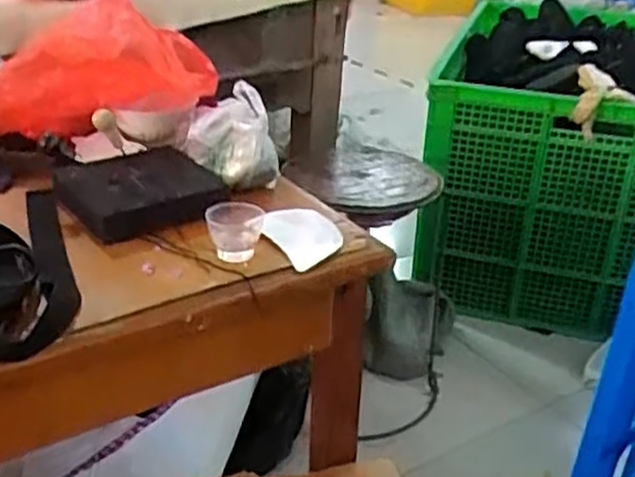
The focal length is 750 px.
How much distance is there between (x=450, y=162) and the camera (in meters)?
1.556

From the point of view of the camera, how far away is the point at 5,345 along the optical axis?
0.584 metres

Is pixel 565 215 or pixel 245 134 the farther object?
pixel 565 215

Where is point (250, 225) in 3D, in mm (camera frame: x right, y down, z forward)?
(-65, -12, 739)

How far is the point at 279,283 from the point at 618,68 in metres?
1.148

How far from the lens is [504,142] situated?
1.441 m

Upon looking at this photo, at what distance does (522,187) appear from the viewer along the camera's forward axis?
4.882 feet

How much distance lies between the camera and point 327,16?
1.413m

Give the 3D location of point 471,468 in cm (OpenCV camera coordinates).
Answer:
(25.7, 38.4, 127.1)

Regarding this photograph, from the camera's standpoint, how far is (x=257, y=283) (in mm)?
710

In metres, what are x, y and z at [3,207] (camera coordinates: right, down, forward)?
(-0.354, -0.035, 0.839)

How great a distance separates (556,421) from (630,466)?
0.543 metres

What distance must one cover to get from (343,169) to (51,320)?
82.0 cm

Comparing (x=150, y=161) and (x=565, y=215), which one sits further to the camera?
(x=565, y=215)

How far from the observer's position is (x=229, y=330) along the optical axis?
0.687 m

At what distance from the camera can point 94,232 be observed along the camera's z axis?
767mm

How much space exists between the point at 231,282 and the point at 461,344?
39.69 inches

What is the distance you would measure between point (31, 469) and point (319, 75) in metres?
0.864

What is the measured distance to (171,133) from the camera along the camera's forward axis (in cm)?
96.7

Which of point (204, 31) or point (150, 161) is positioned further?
point (204, 31)

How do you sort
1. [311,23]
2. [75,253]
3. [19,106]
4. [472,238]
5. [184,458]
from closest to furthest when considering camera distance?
[75,253] < [19,106] < [184,458] < [311,23] < [472,238]

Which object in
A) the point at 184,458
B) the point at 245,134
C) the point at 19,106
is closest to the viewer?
the point at 245,134

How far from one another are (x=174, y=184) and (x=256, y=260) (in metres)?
0.159
